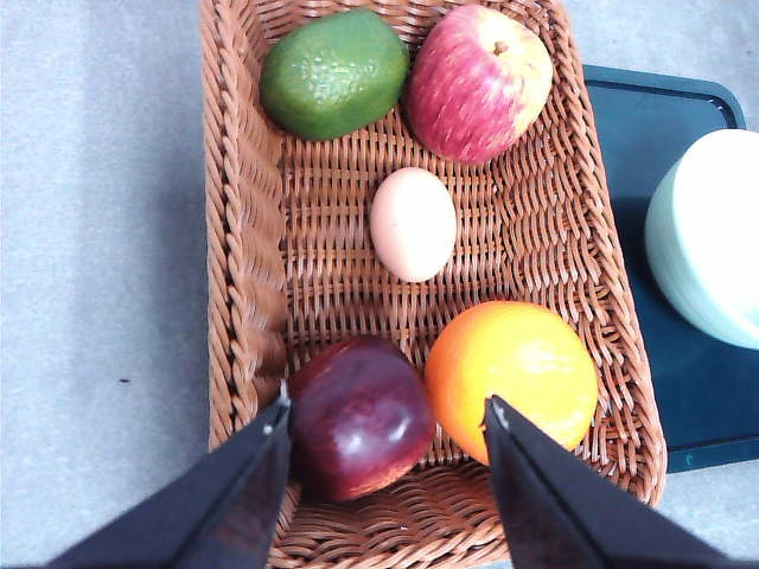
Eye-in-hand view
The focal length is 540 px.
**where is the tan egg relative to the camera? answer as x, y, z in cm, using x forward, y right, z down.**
(25.8, 0.8, -3.1)

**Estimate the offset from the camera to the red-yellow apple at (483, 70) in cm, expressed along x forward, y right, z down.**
(25.6, 4.2, -10.1)

